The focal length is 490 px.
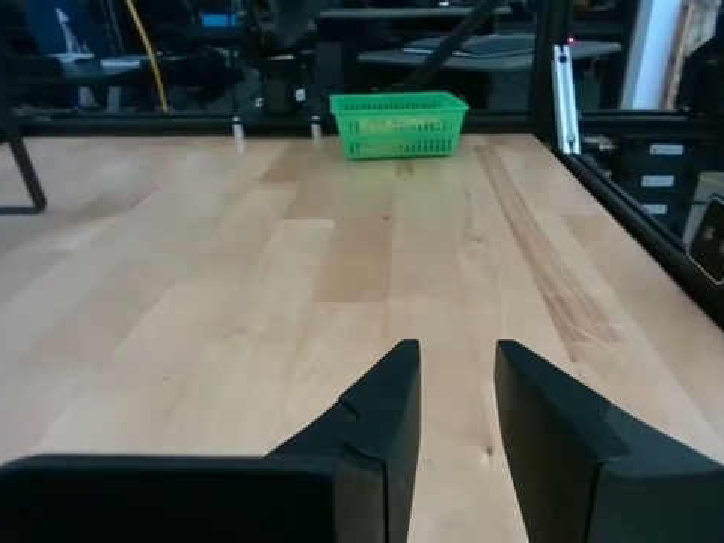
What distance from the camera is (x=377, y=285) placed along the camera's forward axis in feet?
1.038

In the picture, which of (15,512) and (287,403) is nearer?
(15,512)

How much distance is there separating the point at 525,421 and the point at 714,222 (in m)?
0.265

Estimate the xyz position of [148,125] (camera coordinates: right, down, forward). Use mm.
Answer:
(-299, -206, 720)

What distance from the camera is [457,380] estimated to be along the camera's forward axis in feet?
0.769

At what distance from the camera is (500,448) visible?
197 millimetres

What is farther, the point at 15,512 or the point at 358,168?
the point at 358,168

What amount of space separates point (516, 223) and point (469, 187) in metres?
0.093

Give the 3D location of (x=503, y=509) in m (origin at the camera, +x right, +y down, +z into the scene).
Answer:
(0.052, 0.088, 0.174)

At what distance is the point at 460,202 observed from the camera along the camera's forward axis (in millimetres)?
433

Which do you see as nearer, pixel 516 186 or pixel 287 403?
pixel 287 403

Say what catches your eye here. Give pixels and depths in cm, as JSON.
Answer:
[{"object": "green basket", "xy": [397, 124], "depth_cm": 53.8}]

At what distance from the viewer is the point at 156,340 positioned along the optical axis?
0.281m

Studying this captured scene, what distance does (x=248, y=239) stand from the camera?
0.392 meters

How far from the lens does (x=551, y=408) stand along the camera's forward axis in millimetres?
71

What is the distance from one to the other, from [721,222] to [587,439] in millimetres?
273

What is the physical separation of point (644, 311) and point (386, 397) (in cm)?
25.6

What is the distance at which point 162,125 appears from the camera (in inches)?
28.21
